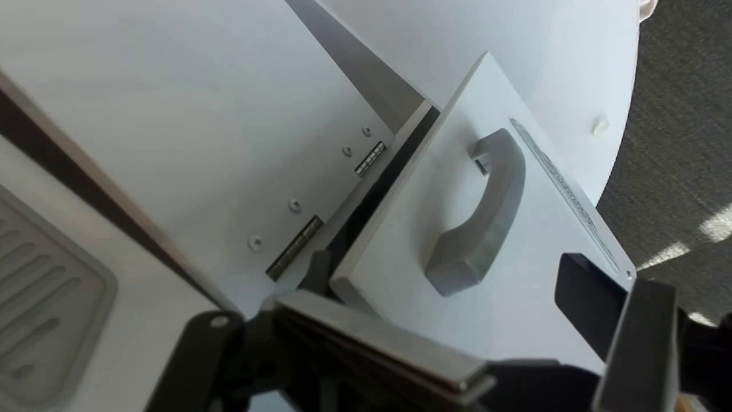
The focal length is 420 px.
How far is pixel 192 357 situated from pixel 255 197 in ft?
0.356

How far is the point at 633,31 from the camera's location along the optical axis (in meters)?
0.360

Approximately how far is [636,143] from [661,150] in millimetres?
61

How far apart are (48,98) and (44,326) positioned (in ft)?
0.258

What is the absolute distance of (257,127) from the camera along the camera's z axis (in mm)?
210

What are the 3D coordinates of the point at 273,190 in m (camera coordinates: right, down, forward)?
(-0.045, -0.009, 0.200)

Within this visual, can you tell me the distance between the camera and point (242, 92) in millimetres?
213

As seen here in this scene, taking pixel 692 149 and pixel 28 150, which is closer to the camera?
pixel 28 150

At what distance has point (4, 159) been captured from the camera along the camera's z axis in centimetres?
14.6

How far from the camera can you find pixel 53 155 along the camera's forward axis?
0.515 feet

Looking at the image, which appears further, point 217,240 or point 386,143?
point 386,143

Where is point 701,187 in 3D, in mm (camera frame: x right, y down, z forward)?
(858, -54, 1078)

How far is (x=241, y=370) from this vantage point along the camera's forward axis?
3.96 inches

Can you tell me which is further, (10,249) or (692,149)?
(692,149)

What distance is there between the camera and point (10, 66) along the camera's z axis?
14.3cm

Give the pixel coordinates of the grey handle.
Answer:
(486, 212)

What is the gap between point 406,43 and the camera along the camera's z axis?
43.3cm

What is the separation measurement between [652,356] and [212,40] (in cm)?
22.1
